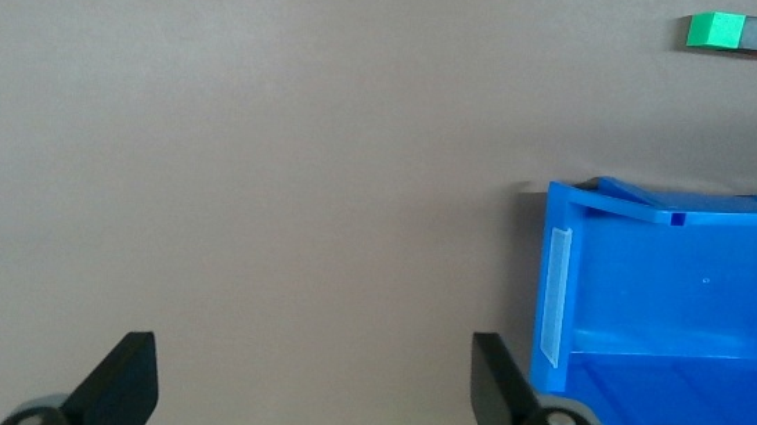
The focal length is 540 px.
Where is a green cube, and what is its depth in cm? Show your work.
Pixel: (712, 28)
Opposite edges: (714, 47), (717, 11)
Span in pixels = √((717 − 714)² + (47 − 11)²) = 36 px
Real span ≈ 3.6 cm
Depth = focal length × real span / span in pixels = 540 × 3.6 / 36 = 54.0 cm
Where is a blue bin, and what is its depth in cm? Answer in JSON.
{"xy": [663, 310], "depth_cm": 64.3}
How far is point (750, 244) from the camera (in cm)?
62.5
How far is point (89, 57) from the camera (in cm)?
61.1
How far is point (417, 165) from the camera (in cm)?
62.3
